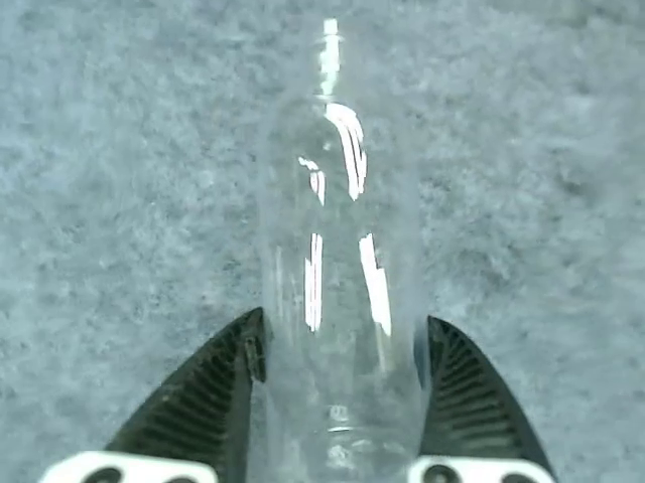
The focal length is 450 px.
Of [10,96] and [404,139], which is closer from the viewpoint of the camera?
[404,139]

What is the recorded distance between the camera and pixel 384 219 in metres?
0.132

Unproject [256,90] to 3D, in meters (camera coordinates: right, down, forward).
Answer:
(-0.026, -0.050, 0.150)

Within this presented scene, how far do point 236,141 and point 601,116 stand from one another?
11.2 centimetres

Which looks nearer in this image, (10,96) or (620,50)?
(620,50)

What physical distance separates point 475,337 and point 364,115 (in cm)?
7.4

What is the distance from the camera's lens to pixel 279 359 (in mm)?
129

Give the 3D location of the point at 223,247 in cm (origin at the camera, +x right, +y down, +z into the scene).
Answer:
(-3.5, 0.2, 14.4)

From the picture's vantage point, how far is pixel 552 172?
135 millimetres

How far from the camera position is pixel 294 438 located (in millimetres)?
128

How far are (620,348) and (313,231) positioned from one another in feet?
0.300

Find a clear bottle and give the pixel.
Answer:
(338, 201)

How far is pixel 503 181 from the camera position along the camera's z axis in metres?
0.136

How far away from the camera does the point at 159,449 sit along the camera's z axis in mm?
77

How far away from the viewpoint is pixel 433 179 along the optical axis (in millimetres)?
139

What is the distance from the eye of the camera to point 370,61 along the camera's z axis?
0.480ft

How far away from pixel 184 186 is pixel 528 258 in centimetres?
10.9
